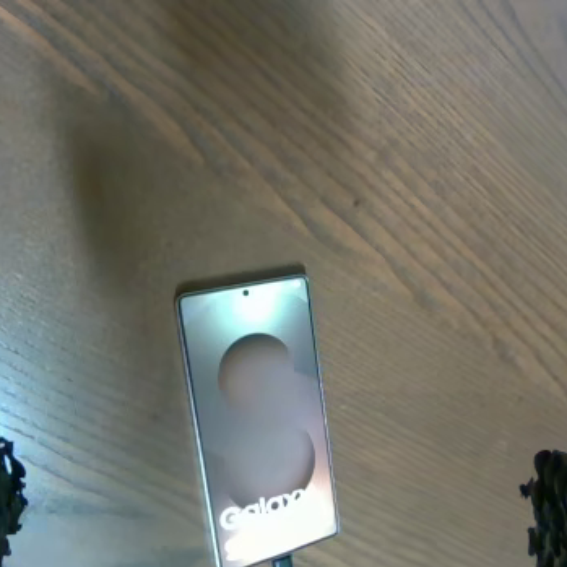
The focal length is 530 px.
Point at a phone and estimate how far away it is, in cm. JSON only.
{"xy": [246, 322], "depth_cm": 29.4}
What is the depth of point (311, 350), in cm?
31.0
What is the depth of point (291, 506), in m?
0.311
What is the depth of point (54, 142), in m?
0.259
